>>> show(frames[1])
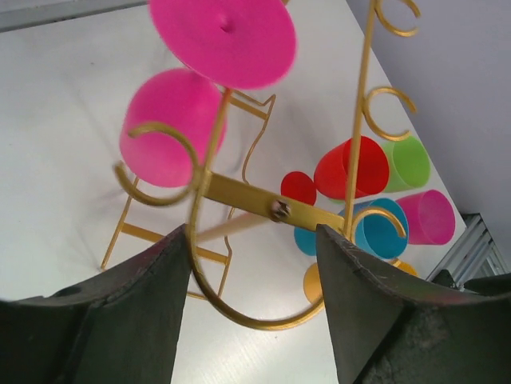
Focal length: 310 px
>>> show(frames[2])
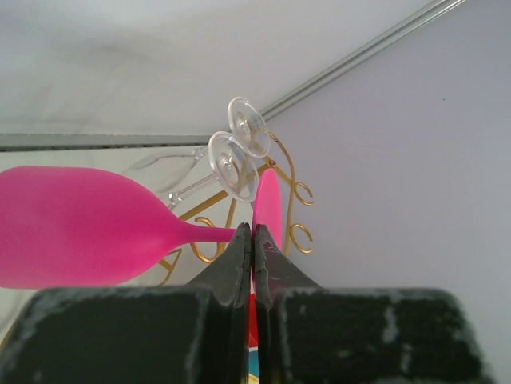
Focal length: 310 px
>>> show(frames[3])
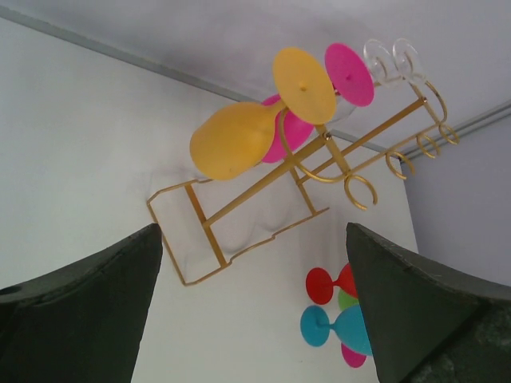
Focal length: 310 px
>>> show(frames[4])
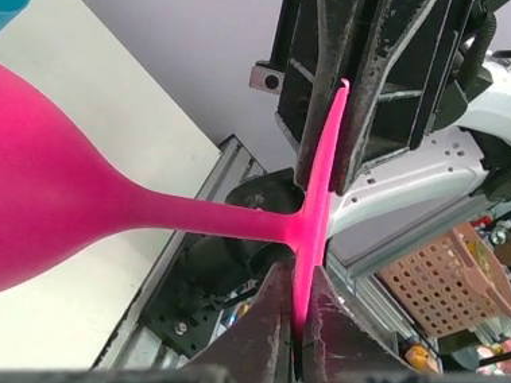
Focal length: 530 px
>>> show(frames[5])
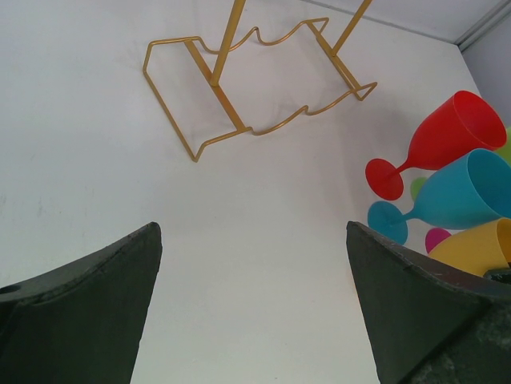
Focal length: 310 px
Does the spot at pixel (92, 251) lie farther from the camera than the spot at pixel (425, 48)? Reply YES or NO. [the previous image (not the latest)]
YES.

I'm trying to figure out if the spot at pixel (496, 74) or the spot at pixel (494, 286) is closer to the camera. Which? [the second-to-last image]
The spot at pixel (496, 74).

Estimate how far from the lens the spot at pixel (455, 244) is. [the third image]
84.5 centimetres.

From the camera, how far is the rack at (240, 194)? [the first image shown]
14.3 centimetres.

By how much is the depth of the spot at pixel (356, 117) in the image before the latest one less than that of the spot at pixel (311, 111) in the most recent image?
35.2 centimetres.

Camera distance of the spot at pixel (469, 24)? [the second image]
67.2 centimetres.

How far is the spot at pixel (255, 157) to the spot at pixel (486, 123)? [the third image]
78.7 centimetres.

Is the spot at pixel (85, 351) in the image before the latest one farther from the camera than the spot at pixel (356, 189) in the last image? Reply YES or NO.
NO.

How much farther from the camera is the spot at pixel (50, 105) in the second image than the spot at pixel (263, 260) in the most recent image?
7.7 centimetres.

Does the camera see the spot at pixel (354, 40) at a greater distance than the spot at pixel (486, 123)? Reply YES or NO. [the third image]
NO.

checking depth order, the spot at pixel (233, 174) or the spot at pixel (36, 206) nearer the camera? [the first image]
The spot at pixel (36, 206).

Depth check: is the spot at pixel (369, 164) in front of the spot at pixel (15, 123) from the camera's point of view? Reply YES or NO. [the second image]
NO.

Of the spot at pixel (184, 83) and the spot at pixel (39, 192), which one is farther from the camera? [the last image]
The spot at pixel (184, 83).

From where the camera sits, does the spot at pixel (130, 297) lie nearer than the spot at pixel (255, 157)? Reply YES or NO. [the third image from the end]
YES.

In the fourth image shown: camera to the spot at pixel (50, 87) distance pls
56.3 centimetres.

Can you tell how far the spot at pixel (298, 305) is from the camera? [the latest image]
36.9 centimetres.

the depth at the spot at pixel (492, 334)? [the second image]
73.9 centimetres.

